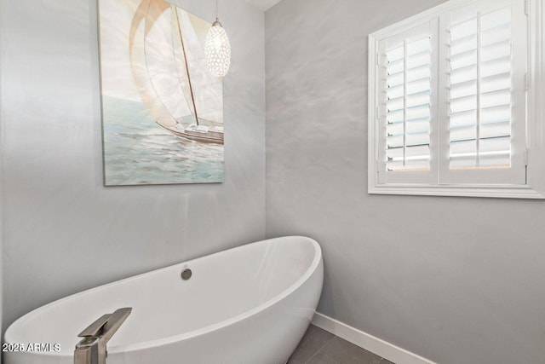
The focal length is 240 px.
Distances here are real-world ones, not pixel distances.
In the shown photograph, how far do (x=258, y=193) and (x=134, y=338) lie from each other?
131 centimetres

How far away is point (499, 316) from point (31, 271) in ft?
7.36

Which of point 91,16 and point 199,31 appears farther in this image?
point 199,31

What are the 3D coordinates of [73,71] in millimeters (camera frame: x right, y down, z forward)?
(-1010, -562, 1244)

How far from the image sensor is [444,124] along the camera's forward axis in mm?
1295

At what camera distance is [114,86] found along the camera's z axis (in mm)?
1363

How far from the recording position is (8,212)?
1087mm

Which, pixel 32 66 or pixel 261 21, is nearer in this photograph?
pixel 32 66

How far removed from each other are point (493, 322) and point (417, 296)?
328 mm

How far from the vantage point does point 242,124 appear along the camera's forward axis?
80.8 inches

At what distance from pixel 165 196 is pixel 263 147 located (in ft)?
3.17

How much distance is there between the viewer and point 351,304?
1.71 m

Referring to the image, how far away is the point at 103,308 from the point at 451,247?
1.81 metres

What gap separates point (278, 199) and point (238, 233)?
448 millimetres

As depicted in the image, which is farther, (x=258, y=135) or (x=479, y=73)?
(x=258, y=135)

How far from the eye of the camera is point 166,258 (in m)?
1.61

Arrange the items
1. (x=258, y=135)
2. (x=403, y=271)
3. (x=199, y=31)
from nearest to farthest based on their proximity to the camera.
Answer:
1. (x=403, y=271)
2. (x=199, y=31)
3. (x=258, y=135)

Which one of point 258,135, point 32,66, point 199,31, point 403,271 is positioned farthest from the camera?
point 258,135

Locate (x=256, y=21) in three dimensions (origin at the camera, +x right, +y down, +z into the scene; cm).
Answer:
(-14, -141, 215)

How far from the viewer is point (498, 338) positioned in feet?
3.92

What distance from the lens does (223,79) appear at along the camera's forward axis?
1.91 meters

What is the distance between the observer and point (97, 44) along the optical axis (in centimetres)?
132

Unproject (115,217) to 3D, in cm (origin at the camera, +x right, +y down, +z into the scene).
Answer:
(-89, 20, 139)
